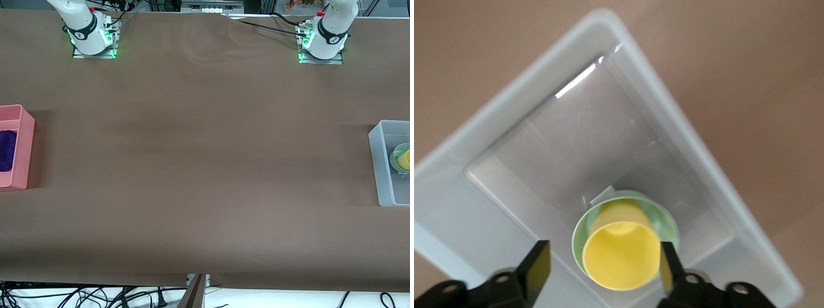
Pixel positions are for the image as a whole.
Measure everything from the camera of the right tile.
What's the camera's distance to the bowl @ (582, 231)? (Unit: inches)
about 11.1 in
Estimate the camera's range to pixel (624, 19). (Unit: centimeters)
about 26.2 cm
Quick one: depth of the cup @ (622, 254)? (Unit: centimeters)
about 28.0 cm
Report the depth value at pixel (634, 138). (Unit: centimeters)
about 29.7 cm
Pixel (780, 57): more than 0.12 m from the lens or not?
yes
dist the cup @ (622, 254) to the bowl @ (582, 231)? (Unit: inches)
about 2.1 in
